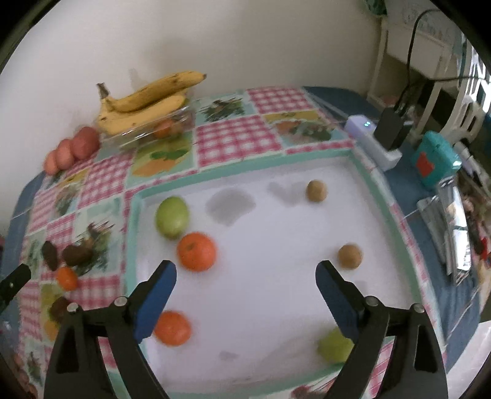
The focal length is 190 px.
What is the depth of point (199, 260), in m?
0.16
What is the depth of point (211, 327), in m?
0.15
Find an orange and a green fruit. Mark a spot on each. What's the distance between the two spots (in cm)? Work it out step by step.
Orange: pixel (196, 249), depth: about 16.0 cm
Green fruit: pixel (172, 212), depth: about 17.9 cm
Difference in the image plane: about 4.4 cm
Depth difference = 17.9 - 16.0 = 1.9 cm
Distance = sqrt(difference in the image plane^2 + depth difference^2) = sqrt(4.4^2 + 1.9^2) = 4.8 cm
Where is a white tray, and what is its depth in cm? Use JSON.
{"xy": [258, 312], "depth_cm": 15.8}
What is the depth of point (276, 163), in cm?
21.7
